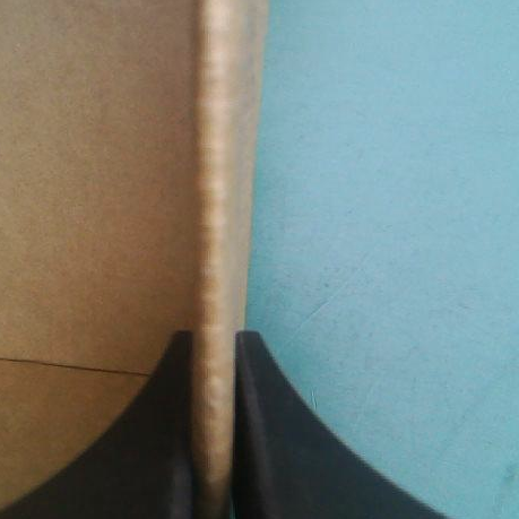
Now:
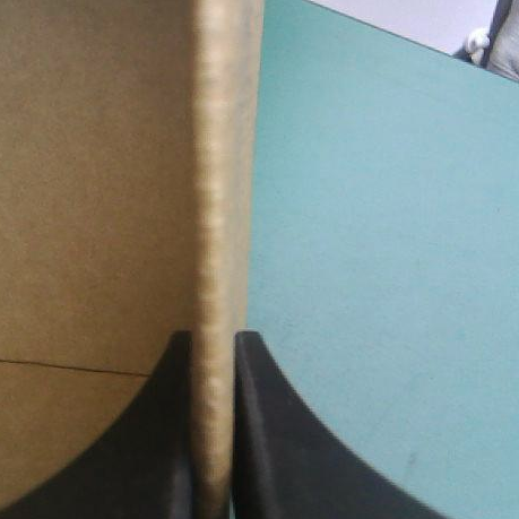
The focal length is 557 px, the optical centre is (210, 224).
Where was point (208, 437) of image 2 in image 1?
moved
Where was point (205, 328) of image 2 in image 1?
moved
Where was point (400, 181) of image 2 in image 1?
[503, 39]
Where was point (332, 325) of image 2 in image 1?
[391, 279]
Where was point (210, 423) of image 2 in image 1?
moved
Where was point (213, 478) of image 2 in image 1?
moved
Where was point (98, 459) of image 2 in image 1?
on the gripper
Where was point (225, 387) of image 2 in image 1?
moved
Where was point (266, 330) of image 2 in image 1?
[290, 292]
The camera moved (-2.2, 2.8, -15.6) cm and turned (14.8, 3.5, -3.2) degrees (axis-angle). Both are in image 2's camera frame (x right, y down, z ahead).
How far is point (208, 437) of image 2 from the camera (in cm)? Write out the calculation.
In image 1: it moved, so can't triangulate
Estimated depth ≈ 8.5 cm
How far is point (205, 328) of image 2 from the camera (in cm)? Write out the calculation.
In image 1: it moved, so can't triangulate
Estimated depth ≈ 8.0 cm
